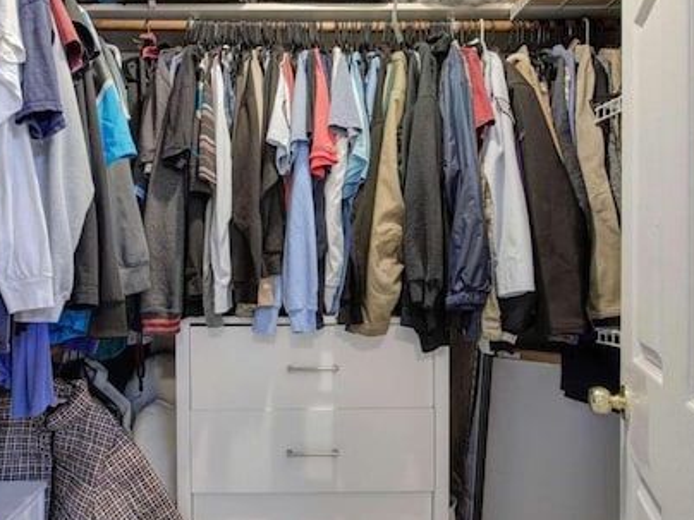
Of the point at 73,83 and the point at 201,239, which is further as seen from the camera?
the point at 201,239

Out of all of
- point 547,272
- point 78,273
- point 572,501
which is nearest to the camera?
point 78,273

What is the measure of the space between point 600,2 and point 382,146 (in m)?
0.76

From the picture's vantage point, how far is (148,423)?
1483mm

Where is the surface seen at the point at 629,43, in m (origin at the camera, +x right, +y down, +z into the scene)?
(0.45, -0.35, 0.93)

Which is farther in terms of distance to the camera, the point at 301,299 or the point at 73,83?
the point at 301,299

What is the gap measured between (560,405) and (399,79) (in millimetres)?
1069

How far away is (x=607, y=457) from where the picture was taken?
1605 millimetres

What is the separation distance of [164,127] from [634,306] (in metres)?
1.07

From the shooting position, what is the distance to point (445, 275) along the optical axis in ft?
4.38

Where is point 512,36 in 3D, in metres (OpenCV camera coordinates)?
(0.46, -0.64, 1.59)

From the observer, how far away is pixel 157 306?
49.0 inches

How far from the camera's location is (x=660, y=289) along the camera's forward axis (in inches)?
30.4

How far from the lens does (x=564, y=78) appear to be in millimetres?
1397

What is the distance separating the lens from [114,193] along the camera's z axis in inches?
41.7

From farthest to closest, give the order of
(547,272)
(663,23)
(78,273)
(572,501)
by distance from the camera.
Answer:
(572,501) > (547,272) > (78,273) > (663,23)

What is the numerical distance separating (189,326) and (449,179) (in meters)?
0.78

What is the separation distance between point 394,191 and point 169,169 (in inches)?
22.7

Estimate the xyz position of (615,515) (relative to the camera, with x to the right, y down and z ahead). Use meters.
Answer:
(0.74, 0.72, 1.56)

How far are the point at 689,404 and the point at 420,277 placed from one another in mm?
704

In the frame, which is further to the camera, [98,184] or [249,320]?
[249,320]

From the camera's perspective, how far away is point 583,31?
1.58m

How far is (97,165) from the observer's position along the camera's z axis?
1.00m
